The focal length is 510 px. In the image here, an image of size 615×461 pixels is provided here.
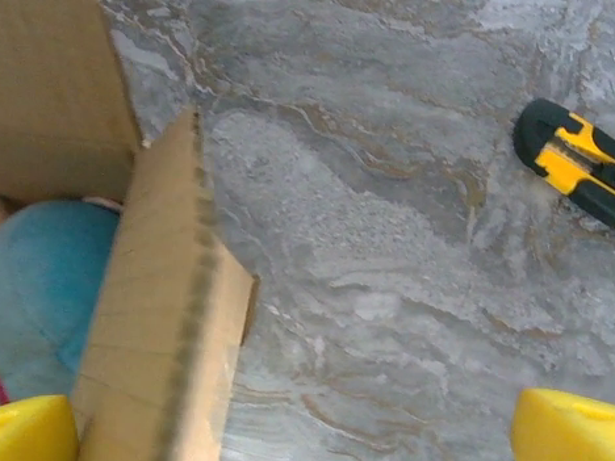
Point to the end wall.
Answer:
(157, 353)

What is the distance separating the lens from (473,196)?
290mm

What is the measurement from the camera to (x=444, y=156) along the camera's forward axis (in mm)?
299

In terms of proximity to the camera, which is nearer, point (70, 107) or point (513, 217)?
point (70, 107)

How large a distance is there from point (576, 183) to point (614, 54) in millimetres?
96

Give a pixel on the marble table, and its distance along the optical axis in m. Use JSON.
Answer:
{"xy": [393, 104], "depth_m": 0.311}

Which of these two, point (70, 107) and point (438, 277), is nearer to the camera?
point (70, 107)

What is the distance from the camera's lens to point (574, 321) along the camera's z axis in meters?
0.266

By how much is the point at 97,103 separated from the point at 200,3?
24.3 cm

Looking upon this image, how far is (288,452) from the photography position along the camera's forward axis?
10.31 inches

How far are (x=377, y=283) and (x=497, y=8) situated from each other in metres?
0.191

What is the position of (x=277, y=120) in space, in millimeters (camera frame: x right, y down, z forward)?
(-18, -68, 317)

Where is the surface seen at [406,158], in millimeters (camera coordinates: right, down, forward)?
(58, -42, 301)

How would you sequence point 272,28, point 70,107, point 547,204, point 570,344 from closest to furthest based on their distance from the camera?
point 70,107, point 570,344, point 547,204, point 272,28

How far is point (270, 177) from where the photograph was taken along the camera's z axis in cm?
30.6

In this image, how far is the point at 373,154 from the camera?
304 millimetres

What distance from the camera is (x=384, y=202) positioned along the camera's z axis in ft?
0.966

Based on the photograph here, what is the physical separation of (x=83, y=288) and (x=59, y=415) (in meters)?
0.080

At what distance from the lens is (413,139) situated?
0.996ft
